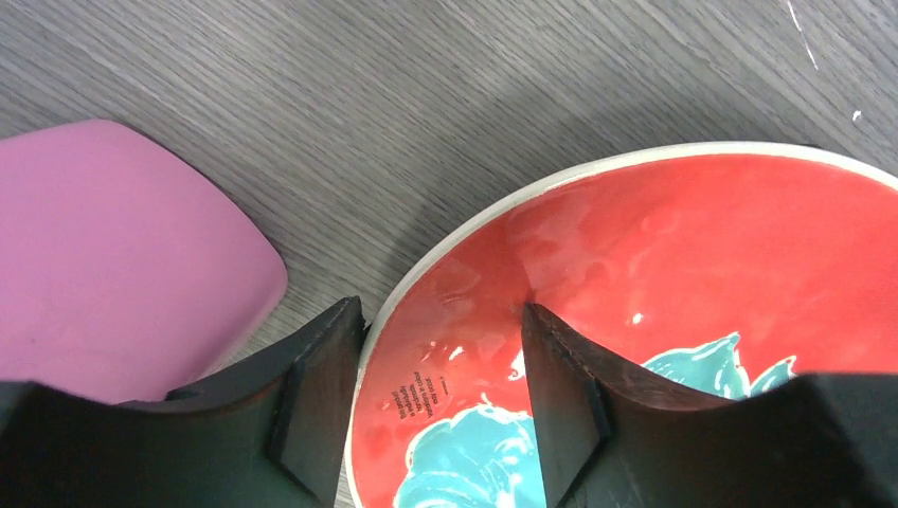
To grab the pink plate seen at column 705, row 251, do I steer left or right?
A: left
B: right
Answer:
B: right
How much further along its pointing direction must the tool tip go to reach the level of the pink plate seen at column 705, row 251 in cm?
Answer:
0.7 cm
